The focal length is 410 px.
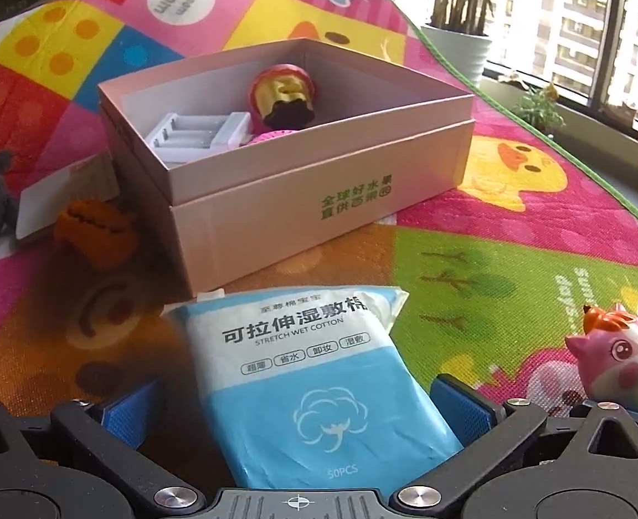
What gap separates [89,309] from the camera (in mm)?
187

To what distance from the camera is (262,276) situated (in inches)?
8.15

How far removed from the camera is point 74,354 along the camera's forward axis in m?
0.17

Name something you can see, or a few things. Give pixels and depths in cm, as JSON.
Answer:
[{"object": "red-and-gold toy", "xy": [282, 96], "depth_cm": 30.3}, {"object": "white tray", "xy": [202, 135], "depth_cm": 30.6}, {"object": "orange toy", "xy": [97, 232], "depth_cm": 19.9}, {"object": "pink open box", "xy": [324, 188], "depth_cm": 20.1}]

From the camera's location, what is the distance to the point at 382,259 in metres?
0.22

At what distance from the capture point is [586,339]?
0.15 metres

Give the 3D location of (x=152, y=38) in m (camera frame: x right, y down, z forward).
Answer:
(-0.160, -0.219, 0.343)

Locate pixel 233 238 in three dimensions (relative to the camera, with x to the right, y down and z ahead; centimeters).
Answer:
(-3.9, -1.0, 18.6)

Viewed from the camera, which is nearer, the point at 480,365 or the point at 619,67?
the point at 480,365

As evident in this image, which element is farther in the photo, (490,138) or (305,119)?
(490,138)

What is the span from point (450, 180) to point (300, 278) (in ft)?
0.43

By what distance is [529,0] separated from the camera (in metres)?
1.48

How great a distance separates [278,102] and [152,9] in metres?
0.20

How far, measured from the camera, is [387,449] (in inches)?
3.58

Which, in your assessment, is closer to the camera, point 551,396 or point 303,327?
point 303,327

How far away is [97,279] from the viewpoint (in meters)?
0.20

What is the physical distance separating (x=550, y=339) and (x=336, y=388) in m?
0.13

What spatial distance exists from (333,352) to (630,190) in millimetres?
1898
